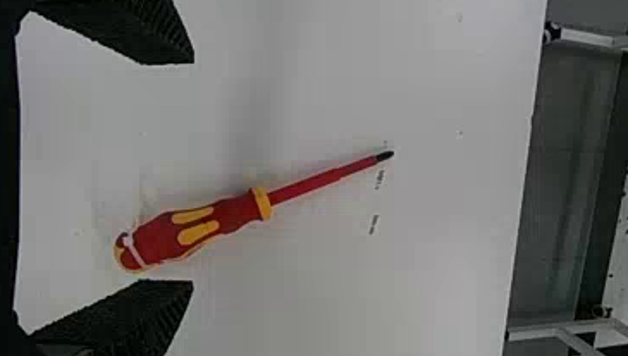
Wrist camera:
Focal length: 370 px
Q1. Determine whether pixel (584, 79) or the screwdriver near (160, 239) is closer to the camera.
A1. screwdriver near (160, 239)

Q2. Find out if pixel (71, 234) is farther than 0.4 m from the camera
Write 1 for yes and 0 for no.
A2. 0

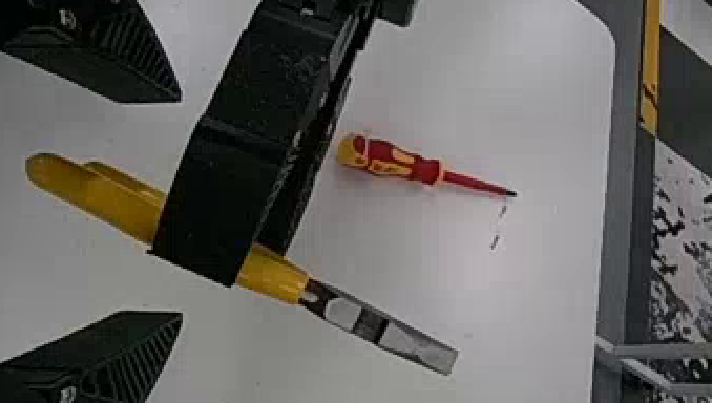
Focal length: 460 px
Q3. Determine whether pixel (15, 166) or pixel (708, 80) is closer to the camera.
A3. pixel (15, 166)

Q4. Find out if pixel (654, 70) is farther than 3 m from the camera
Write 1 for yes and 0 for no.
A4. 0

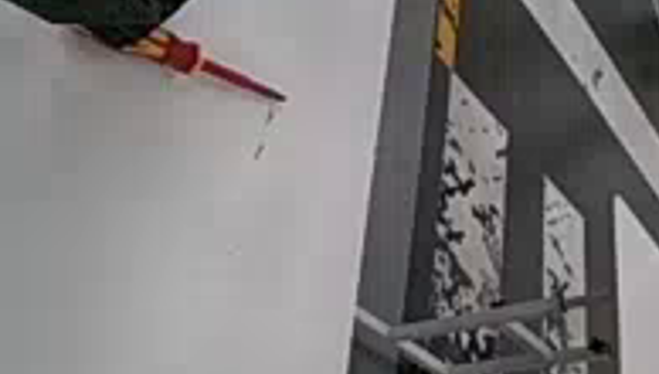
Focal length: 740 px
Q5. Determine whether pixel (59, 161) or the screwdriver near (191, 59) is closer to the camera.
A5. pixel (59, 161)

Q6. Find out if pixel (484, 253) is farther than 1.8 m from the camera
Write 1 for yes and 0 for no.
A6. 1

